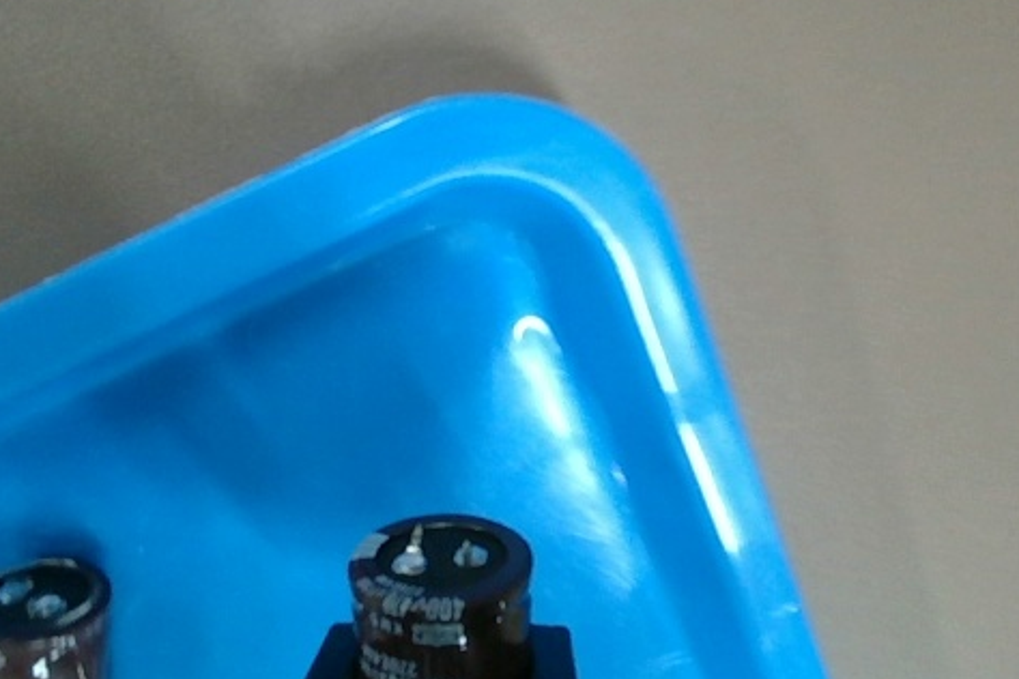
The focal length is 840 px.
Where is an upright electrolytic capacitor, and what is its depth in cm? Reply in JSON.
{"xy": [439, 671], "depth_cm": 12.6}
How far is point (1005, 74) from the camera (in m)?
0.18
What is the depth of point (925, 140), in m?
0.18
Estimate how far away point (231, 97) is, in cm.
15.5
